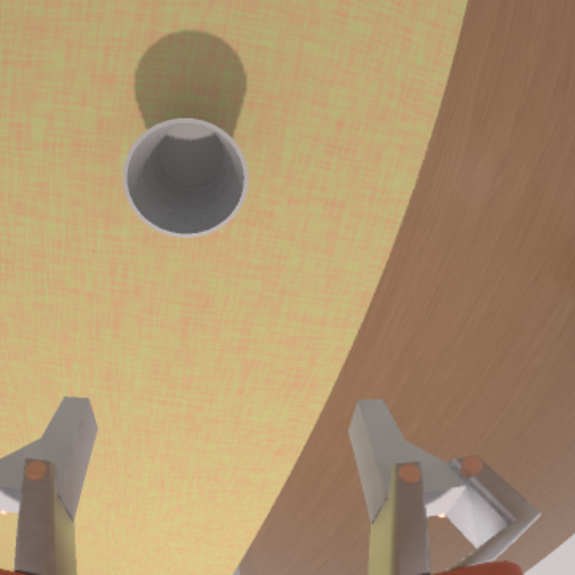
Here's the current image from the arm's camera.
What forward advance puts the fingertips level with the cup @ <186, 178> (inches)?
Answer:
11.2 in
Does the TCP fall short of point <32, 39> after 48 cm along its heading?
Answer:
no
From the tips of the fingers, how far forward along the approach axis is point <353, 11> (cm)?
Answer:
29.3 cm
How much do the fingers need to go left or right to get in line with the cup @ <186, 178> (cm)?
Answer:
left by 3.4 cm
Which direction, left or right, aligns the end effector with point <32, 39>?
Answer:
left
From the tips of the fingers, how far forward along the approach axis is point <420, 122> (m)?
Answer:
0.294 m
